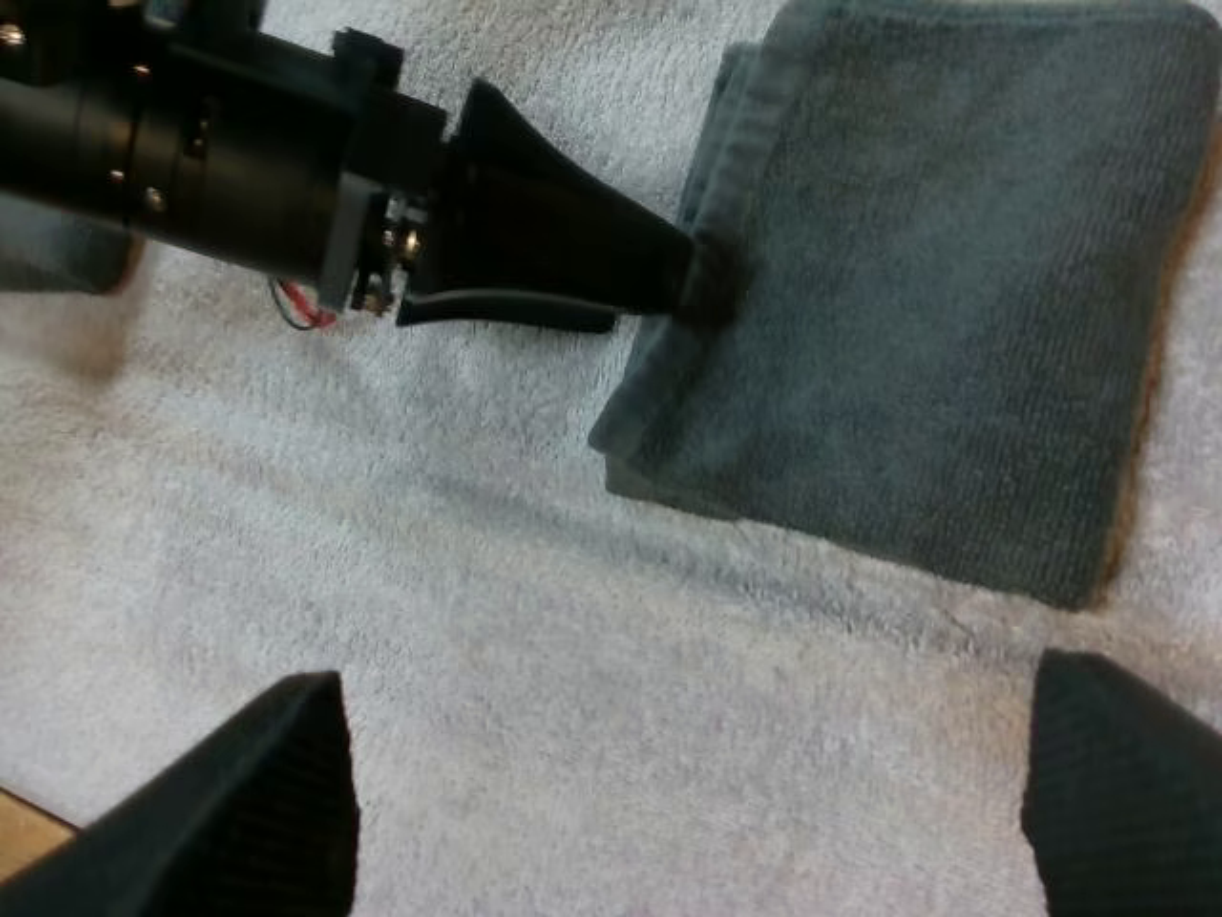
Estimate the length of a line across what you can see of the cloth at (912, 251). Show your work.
Actual size ~ 14.3 cm
Edge pixels: (688, 194), (1156, 314)
Apparent size = sqrt((1156 - 688)**2 + (314 - 194)**2) = 483 px
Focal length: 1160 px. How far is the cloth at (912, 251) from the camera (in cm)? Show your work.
Depth = focal length * actual size / apparent size = 1160 * 14.3 / 483 = 34.3 cm
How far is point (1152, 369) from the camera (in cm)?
30.2
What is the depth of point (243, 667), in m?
0.425
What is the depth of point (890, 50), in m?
0.347
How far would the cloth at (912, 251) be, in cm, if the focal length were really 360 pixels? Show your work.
Depth = focal length * actual size / apparent size = 360 * 14.3 / 483 = 10.7 cm
